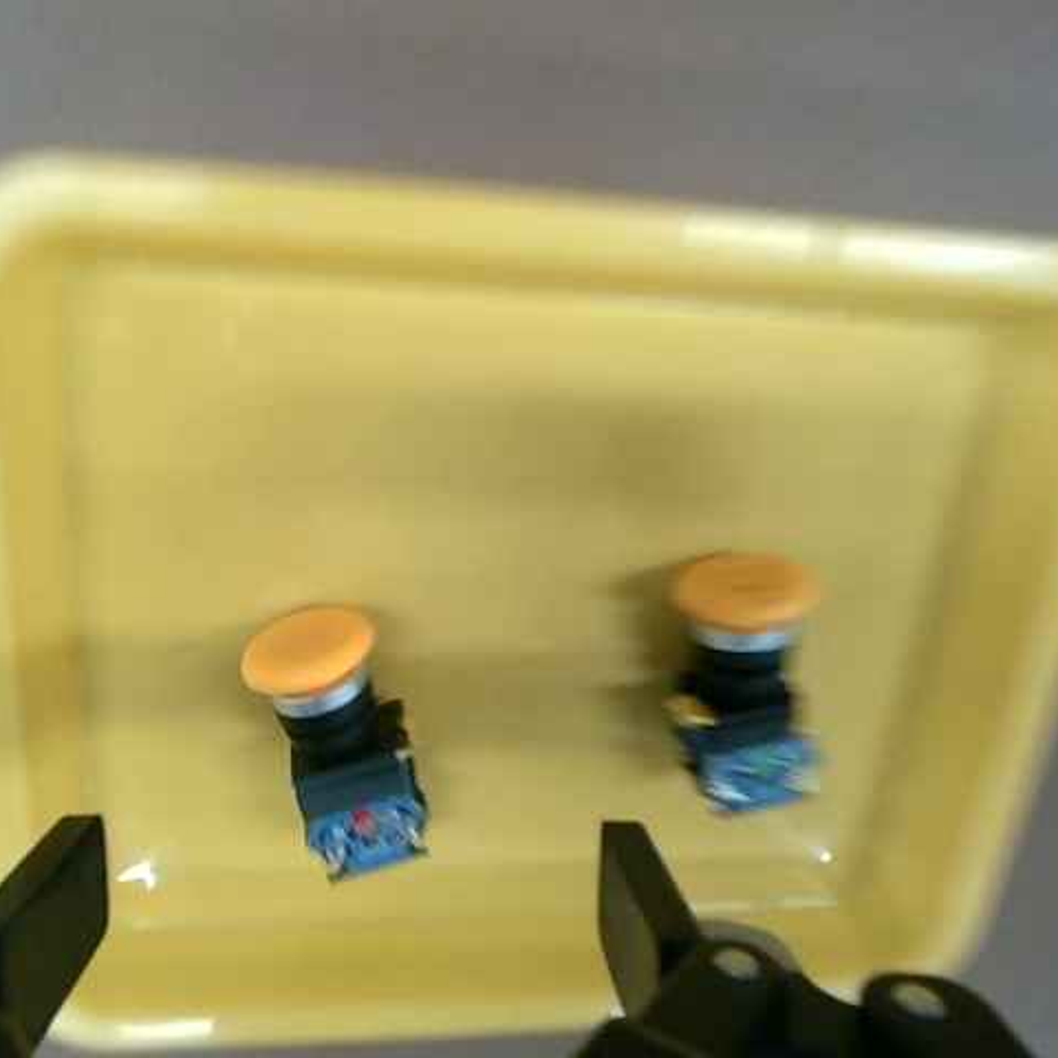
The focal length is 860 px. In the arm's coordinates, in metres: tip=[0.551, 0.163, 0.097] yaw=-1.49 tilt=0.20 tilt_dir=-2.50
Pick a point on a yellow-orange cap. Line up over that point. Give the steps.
Yellow-orange cap: pixel (305, 655)
Going straight down, the gripper lands at: (347, 665)
Error right in the image ≈ -0.012 m
Error up in the image ≈ 0.002 m
Image right, in the arm's axes = (cos(yaw), sin(yaw)) = (cos(-1.49), sin(-1.49)) = (0.081, -0.997)
Image up, in the arm's axes = (-sin(yaw), cos(yaw)) = (0.997, 0.081)
Move = error right × image right + error up × image up = -0.012 × (0.081, -0.997) + 0.002 × (0.997, 0.081) = (0.001, 0.012) m
Goal = tip + move = (0.551, 0.163) + (0.001, 0.012) = (0.552, 0.175) m
Length of the move = √(0.001² + 0.012²) = 0.012 m
Lined up before the move (within 0.02 m)? 0.012 < 0.02, so yes
